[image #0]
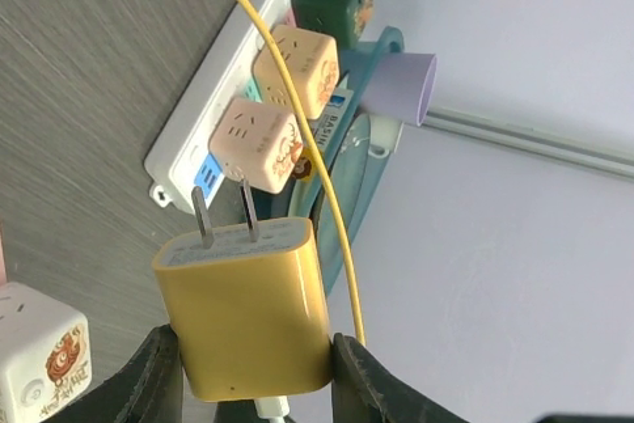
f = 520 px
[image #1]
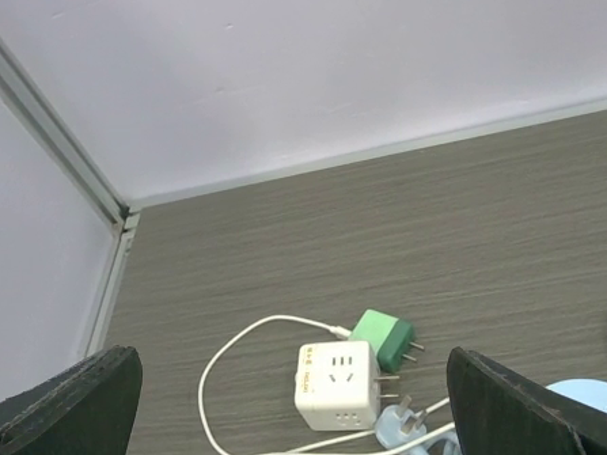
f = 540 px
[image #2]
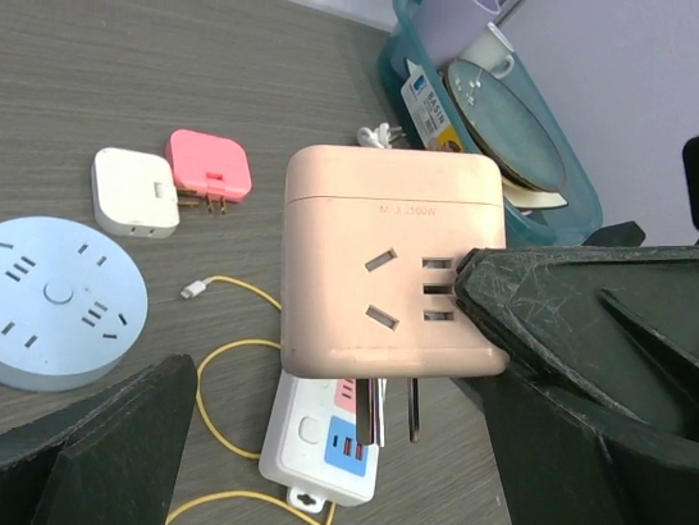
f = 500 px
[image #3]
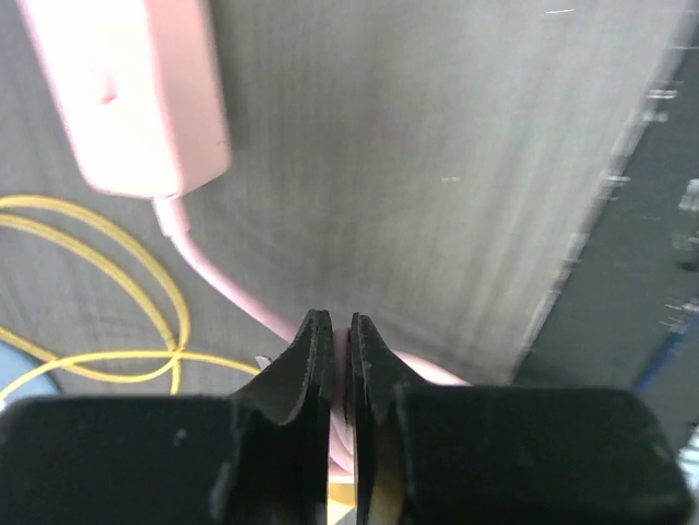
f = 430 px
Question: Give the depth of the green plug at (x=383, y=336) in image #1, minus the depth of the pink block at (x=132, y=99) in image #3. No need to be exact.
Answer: 31cm.

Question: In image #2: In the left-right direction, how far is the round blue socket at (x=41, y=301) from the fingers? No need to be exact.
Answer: 17cm to the left.

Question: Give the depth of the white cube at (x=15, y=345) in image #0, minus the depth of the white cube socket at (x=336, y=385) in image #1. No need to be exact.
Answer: -15cm.

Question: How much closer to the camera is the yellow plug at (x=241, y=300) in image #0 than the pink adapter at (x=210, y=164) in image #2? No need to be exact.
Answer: 28cm.

